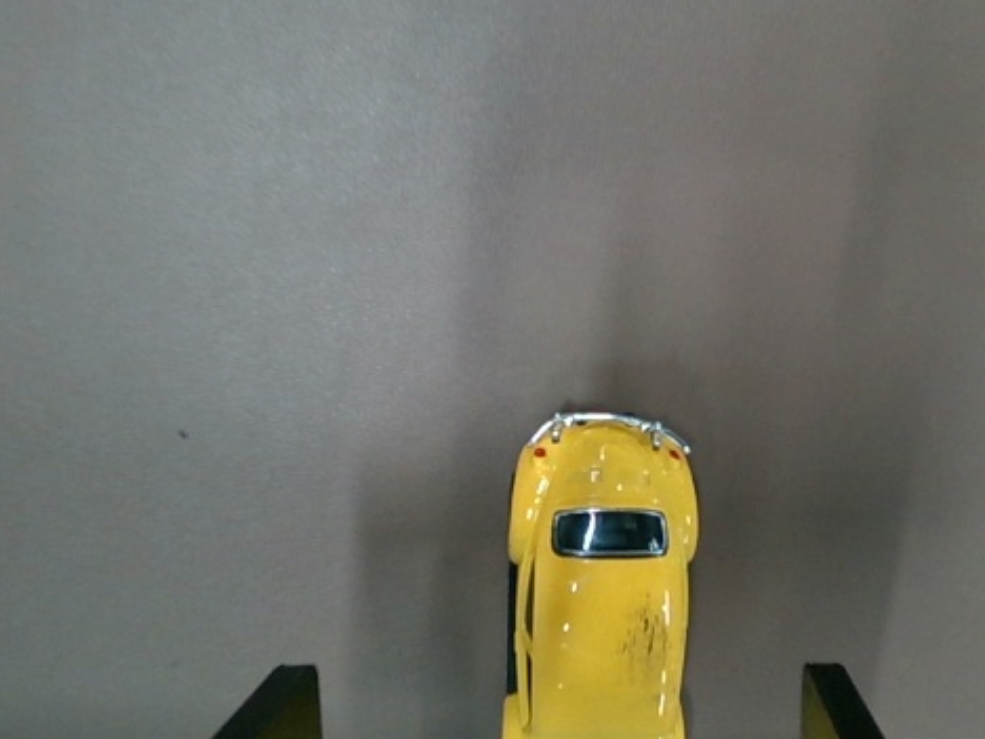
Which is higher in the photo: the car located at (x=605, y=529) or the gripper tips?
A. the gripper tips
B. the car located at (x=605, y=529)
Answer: B. the car located at (x=605, y=529)
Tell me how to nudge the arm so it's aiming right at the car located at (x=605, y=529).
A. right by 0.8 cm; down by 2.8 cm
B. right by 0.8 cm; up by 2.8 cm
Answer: B. right by 0.8 cm; up by 2.8 cm
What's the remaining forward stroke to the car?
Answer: 1.2 cm.
